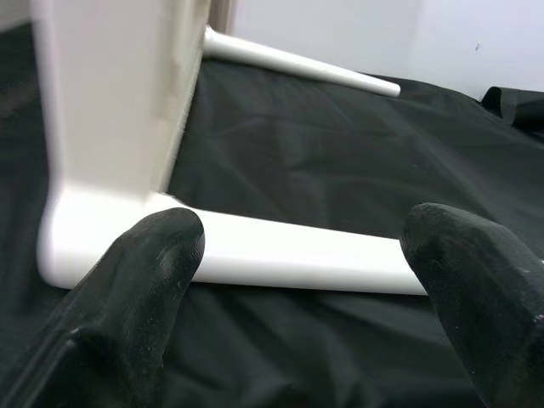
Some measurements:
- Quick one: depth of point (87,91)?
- 11.0cm
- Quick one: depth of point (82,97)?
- 11.1cm
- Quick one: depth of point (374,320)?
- 17.2cm
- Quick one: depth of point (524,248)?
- 6.8cm
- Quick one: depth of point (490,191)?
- 36.5cm
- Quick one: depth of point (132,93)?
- 11.5cm
